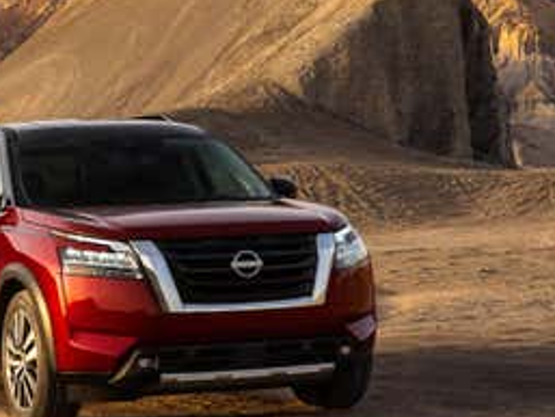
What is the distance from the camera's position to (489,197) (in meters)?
34.6

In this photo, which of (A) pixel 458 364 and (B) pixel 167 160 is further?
(A) pixel 458 364

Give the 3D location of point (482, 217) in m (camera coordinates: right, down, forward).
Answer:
(3.94, 0.16, 33.30)

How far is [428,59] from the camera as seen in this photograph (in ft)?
154

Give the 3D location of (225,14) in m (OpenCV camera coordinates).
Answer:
(-1.71, -6.45, 56.69)

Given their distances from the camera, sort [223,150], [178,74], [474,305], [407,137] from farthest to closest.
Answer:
1. [178,74]
2. [407,137]
3. [474,305]
4. [223,150]

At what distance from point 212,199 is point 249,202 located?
0.72ft

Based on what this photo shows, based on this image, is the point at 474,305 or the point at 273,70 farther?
the point at 273,70

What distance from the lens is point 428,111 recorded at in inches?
1860

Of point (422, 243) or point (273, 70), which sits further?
point (273, 70)

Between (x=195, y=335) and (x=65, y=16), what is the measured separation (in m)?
59.9

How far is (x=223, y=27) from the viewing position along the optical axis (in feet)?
184

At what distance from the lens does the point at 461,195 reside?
1370 inches

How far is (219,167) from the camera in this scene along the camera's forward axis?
10409 millimetres

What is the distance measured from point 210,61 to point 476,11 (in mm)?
9114

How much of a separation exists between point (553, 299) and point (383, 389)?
753cm

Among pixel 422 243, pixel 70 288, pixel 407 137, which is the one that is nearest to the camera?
pixel 70 288

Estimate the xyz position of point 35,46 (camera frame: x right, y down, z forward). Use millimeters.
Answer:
(-9312, -6236, 65517)

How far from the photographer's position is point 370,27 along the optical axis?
150ft

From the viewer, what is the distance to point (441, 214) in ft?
110

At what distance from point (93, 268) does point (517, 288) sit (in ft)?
36.9

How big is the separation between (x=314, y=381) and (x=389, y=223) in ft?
76.5

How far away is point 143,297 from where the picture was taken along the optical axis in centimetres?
868
